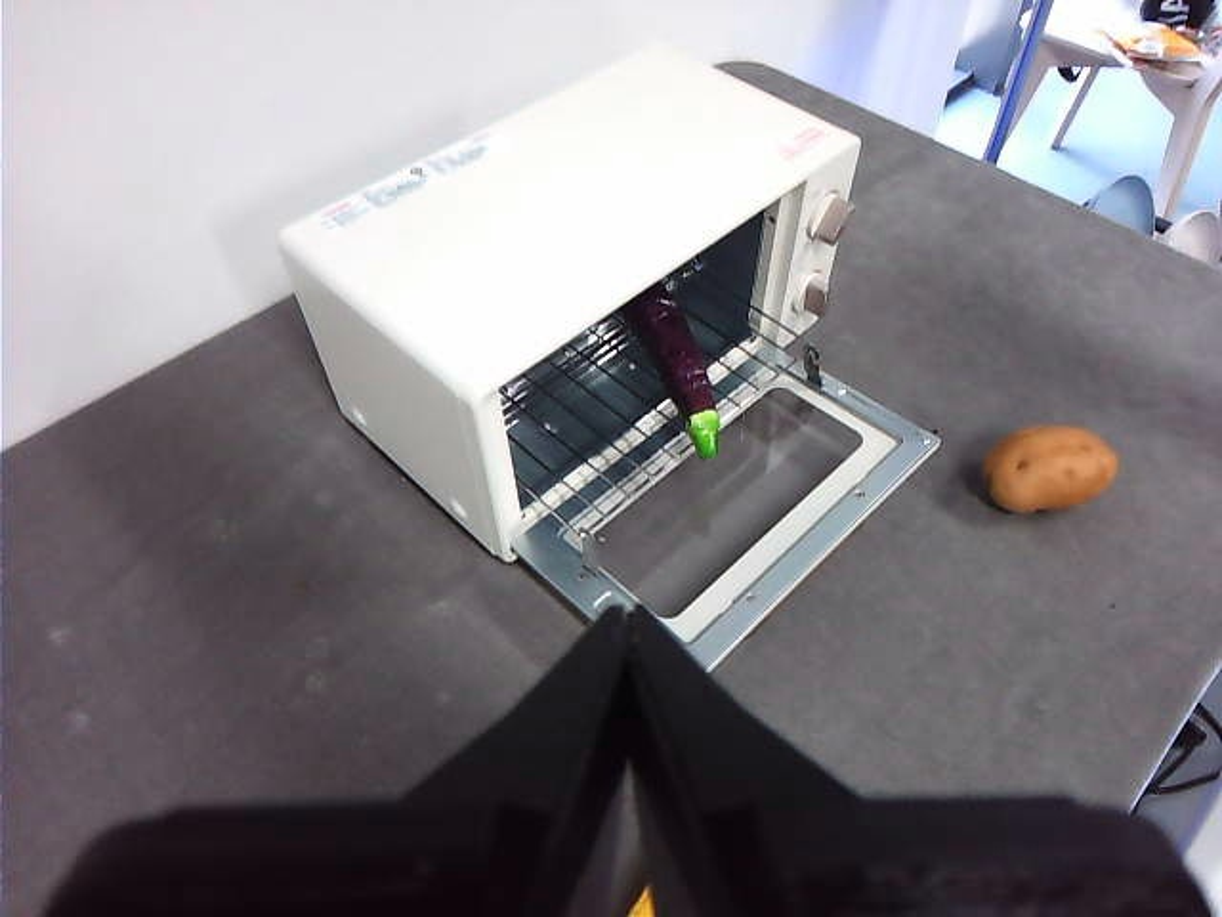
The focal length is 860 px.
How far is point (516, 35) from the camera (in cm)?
84.9
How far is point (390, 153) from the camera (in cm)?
82.6
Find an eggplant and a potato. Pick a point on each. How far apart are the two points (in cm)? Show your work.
Eggplant: at (655, 316), depth ~ 62.8 cm
Potato: at (1045, 467), depth ~ 63.1 cm
Offset across the image ~ 30.2 cm
Depth offset = 63.1 - 62.8 = 0.3 cm
Distance = sqrt(offset across the image**2 + depth offset**2) = sqrt(30.2**2 + 0.3**2) = 30.2 cm
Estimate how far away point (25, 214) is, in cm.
62.8
